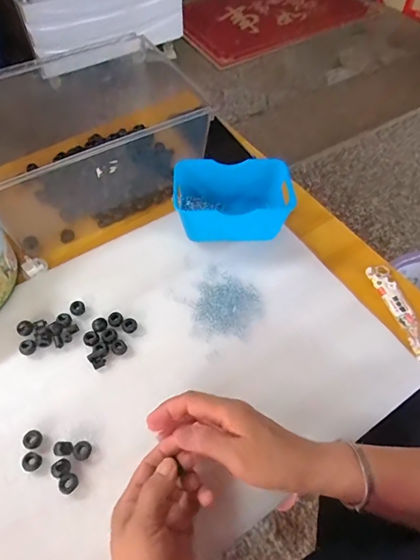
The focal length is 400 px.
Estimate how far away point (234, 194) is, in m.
0.505
